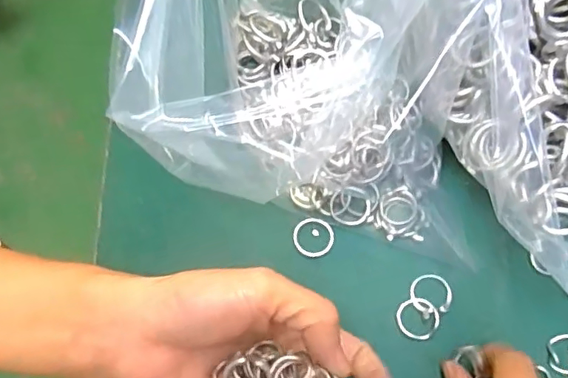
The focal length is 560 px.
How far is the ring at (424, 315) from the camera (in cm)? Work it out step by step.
Edge pixels: (395, 319), (440, 319)
Real size ≈ 2.4 cm
Apparent size = 440 − 395 = 45 px
Depth = focal length × real size ÷ apparent size = 560 × 2.4 ÷ 45 = 29.9 cm
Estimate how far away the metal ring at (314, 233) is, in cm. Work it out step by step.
Edge pixels: (292, 238), (335, 238)
Real size ≈ 2.4 cm
Apparent size = 335 − 292 = 43 px
Depth = focal length × real size ÷ apparent size = 560 × 2.4 ÷ 43 = 31.3 cm
